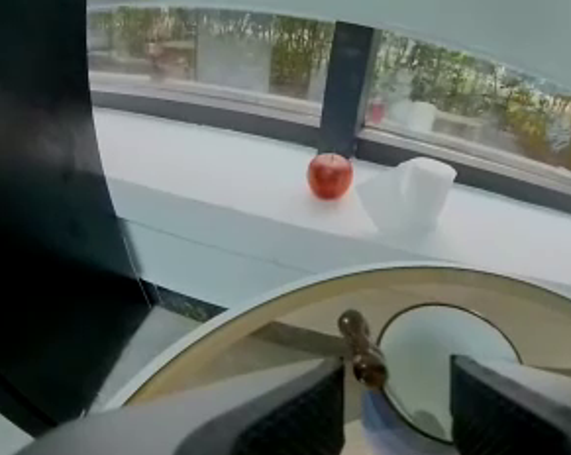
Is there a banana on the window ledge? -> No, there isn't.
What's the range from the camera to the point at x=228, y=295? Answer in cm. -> I'd estimate 63.0 centimetres.
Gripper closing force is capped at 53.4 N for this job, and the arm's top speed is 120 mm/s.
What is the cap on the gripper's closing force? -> The gripper's closing force is capped at 53.4 N.
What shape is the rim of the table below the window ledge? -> Curved, like part of a circle
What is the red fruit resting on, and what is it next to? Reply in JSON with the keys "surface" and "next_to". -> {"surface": "white window ledge", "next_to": "window"}
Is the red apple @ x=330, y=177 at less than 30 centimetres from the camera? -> no
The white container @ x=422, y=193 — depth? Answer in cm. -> Maybe 43.5 centimetres.
